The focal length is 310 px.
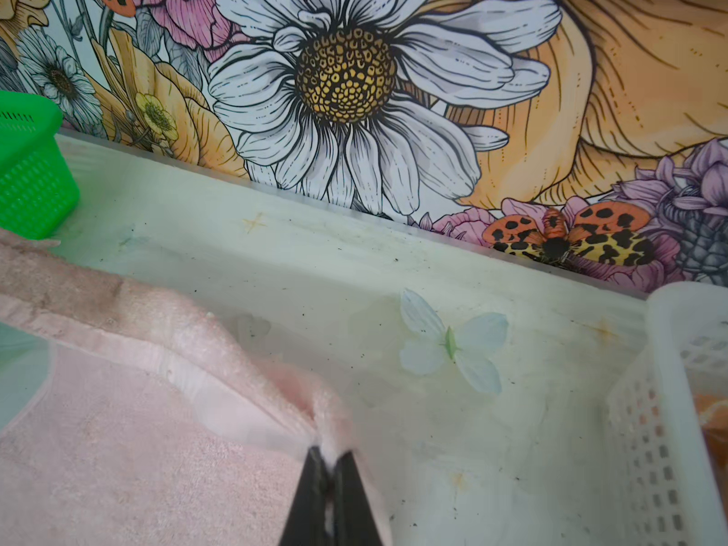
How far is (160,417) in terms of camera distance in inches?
9.01

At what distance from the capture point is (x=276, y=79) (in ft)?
1.059

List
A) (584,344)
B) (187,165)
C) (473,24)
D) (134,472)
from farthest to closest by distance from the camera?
(187,165) > (584,344) > (473,24) > (134,472)

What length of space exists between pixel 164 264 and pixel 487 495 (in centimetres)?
35.9

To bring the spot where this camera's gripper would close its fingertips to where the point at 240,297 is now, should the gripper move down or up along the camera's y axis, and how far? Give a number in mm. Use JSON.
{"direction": "up", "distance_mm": 31}

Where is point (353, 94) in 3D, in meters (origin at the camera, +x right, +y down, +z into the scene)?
(-0.013, -0.164, 0.310)

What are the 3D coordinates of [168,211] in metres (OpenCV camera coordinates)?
(-0.246, -0.071, 0.360)

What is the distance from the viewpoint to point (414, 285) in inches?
12.85

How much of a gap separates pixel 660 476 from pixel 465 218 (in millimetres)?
256

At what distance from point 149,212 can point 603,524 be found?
0.509 m

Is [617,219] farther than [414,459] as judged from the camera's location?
Yes

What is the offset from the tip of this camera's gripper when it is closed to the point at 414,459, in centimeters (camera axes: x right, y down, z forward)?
(4.9, 7.9, 14.2)

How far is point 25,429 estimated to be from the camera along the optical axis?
21.2cm

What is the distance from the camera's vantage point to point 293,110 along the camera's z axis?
341 millimetres

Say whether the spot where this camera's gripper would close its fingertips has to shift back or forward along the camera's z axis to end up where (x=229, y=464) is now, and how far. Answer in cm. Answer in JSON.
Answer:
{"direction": "forward", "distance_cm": 12.5}

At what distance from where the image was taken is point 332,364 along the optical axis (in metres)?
0.269

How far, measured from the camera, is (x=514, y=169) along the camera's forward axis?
0.316 m

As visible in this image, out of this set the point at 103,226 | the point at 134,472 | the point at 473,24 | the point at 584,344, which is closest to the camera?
the point at 134,472

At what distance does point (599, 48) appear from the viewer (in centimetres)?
24.1

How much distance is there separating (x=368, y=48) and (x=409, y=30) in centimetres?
3.6

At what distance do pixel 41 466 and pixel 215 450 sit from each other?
13.4cm

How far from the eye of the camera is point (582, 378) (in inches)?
11.18

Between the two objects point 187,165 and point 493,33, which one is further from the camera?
point 187,165

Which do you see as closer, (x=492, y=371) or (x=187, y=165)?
(x=492, y=371)

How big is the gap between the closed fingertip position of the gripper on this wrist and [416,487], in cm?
16.8

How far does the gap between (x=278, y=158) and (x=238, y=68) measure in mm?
99

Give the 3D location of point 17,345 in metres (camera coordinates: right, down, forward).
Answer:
(-0.328, 0.063, 0.249)
